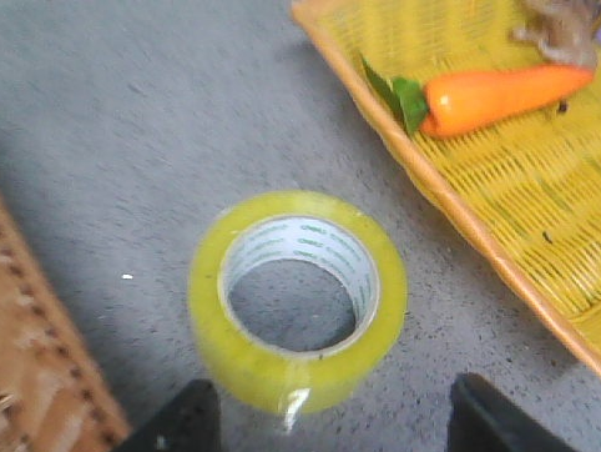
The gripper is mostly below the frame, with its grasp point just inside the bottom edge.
<question>How much farther forward along the gripper's pointing direction is the yellow basket @ column 591, row 219 than the fingertips?</question>
<answer>Around 29.7 cm to go.</answer>
<question>How much farther forward along the gripper's pointing direction is the tape @ column 312, row 227 than the fingertips?</question>
<answer>Around 22.3 cm to go.</answer>
<question>How much farther forward along the gripper's pointing direction is the brown basket @ column 26, row 411 than the fingertips?</question>
<answer>Around 15.4 cm to go.</answer>
<question>left shift needed to align gripper with the brown basket @ column 26, row 411?</question>
<answer>Yes.</answer>
<question>Left or right of the gripper: the yellow basket @ column 591, row 219?</question>
<answer>right</answer>
